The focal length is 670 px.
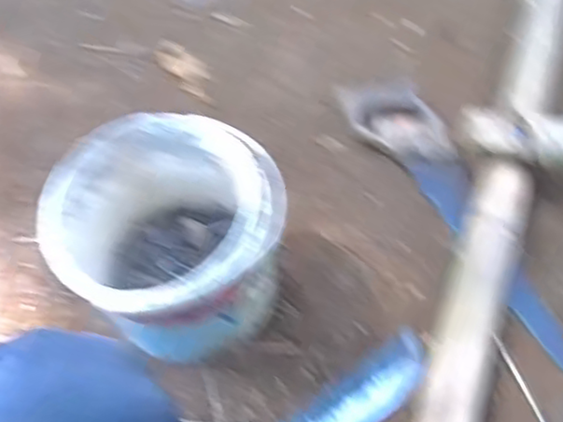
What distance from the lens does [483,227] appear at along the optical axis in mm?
689

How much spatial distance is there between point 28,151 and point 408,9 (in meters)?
0.531

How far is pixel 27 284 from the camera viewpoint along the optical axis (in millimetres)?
744

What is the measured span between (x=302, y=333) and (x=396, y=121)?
28.6 cm

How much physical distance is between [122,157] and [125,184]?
0.036 meters

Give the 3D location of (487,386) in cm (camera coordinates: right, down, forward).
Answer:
(19.5, 16.6, 62.8)

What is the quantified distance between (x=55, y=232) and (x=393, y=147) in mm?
408

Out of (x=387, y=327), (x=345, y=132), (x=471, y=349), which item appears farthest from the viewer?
(x=345, y=132)

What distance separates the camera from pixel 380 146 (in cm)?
79.7

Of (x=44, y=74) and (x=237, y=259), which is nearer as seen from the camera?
(x=237, y=259)

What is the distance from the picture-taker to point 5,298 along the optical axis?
0.743 meters

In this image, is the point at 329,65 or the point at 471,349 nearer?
the point at 471,349

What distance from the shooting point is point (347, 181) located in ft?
2.524

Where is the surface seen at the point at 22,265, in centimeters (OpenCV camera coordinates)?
(-29.1, 6.1, 75.3)

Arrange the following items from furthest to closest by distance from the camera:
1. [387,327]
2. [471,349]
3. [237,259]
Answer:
[387,327] → [471,349] → [237,259]

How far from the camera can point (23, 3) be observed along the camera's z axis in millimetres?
930

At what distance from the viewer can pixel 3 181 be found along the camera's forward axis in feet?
2.643

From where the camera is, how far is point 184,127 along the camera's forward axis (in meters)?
0.629

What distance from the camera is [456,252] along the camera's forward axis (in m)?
0.702

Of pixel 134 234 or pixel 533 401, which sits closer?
pixel 533 401

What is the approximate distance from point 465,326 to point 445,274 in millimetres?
70

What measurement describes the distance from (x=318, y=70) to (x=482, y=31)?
22.3 centimetres

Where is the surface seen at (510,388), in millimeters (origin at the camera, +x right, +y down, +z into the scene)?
(221, 172, 643)
